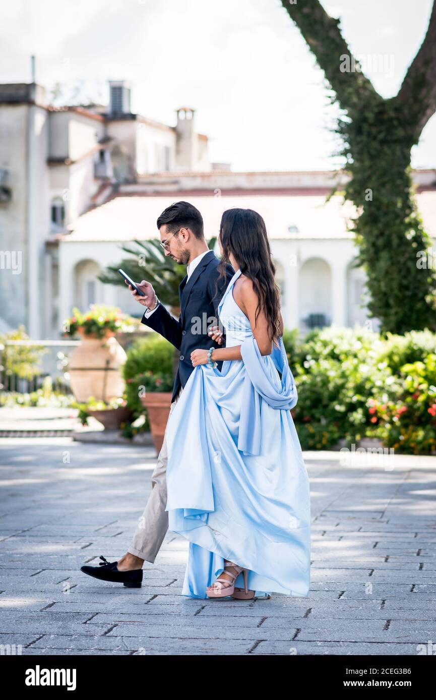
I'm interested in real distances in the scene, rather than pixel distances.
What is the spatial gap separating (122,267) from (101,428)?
276 cm

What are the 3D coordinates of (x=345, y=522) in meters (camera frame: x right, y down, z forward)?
(0.89, 1.21, 6.72)

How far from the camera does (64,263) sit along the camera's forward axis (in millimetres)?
37658

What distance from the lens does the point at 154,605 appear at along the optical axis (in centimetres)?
443

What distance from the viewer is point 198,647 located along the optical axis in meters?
3.67

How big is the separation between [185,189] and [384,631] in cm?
3831

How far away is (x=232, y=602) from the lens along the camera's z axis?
180 inches

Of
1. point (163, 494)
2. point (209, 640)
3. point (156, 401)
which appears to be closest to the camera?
point (209, 640)

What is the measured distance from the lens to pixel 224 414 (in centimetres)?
468

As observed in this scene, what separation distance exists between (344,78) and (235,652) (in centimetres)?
1198

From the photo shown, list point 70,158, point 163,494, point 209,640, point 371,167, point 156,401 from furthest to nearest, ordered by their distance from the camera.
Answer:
point 70,158
point 371,167
point 156,401
point 163,494
point 209,640

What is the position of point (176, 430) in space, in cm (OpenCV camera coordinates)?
(-20, 39, 467)

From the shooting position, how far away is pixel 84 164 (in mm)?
39751

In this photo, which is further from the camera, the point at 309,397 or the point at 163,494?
the point at 309,397

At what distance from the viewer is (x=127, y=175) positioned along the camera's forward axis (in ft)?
139

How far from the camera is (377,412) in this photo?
11.7 m

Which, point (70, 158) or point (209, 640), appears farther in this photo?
point (70, 158)

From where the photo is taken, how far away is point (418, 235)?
14155 millimetres

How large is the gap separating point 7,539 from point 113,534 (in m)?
0.68

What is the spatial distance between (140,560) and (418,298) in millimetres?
10060

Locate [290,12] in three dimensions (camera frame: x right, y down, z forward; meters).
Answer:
(1.10, -5.16, 14.67)

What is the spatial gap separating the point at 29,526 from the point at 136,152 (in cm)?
3731

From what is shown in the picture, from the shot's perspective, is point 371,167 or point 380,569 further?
point 371,167
